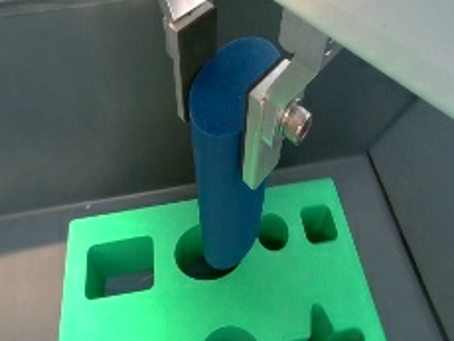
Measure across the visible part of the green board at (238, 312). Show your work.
Real size ~ 23.0 cm
Opposite edges: (62, 312), (376, 312)
Size in pixels = 376 - 62 = 314 px
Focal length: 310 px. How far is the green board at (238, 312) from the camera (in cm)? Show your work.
Depth = focal length * real size / size in pixels = 310 * 23.0 / 314 = 22.7 cm
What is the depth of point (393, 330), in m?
0.267
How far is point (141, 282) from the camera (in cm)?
28.6
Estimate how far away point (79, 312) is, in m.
0.224
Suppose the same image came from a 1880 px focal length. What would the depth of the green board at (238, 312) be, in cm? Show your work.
Depth = focal length * real size / size in pixels = 1880 * 23.0 / 314 = 137.7 cm
